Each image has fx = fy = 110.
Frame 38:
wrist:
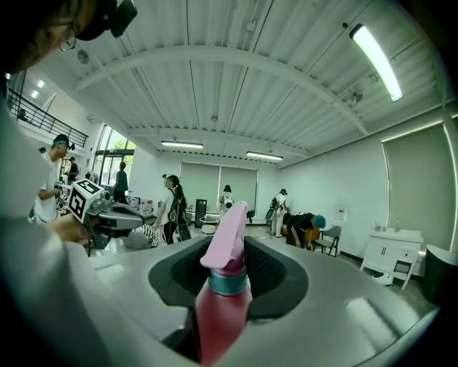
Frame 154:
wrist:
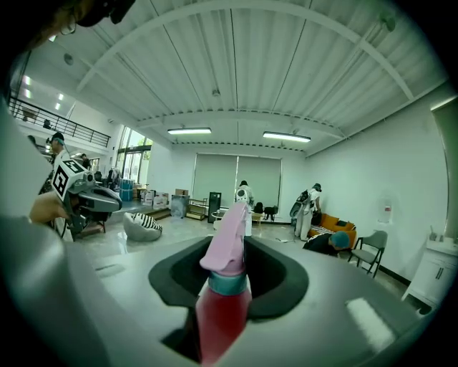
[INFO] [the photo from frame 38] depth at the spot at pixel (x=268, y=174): 17.6 feet
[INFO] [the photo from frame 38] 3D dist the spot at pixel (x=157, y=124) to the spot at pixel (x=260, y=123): 9.1 feet
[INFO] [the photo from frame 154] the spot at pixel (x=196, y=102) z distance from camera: 6.7 feet
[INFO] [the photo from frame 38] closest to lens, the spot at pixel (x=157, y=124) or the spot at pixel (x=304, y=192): the spot at pixel (x=157, y=124)
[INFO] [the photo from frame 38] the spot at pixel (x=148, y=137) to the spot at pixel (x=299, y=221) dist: 16.7 feet
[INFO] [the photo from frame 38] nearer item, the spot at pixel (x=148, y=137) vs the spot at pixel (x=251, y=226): the spot at pixel (x=148, y=137)
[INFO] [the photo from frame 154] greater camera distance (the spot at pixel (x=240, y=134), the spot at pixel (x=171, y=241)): the spot at pixel (x=240, y=134)
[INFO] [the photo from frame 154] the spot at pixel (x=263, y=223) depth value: 13.9 feet
